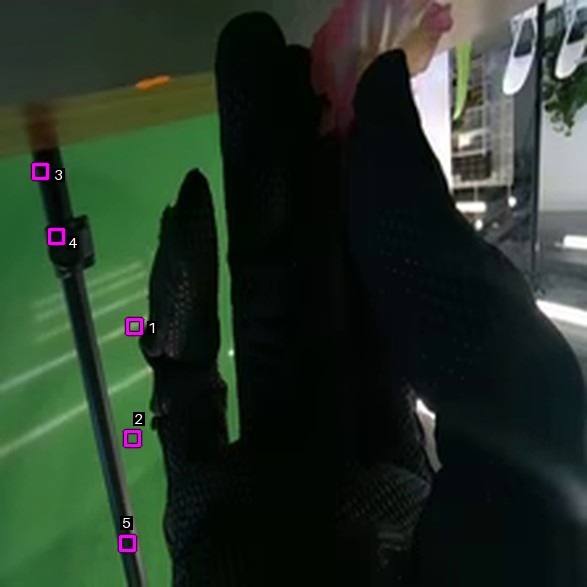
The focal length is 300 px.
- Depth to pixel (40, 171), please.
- around 29 cm
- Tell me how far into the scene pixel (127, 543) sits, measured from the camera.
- around 35 cm
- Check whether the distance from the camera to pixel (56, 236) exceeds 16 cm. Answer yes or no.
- yes
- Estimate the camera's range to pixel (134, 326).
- around 104 cm
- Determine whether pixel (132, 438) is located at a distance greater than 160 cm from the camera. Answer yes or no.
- no
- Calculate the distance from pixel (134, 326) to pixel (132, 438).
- around 23 cm
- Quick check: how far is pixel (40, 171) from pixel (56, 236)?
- around 4 cm
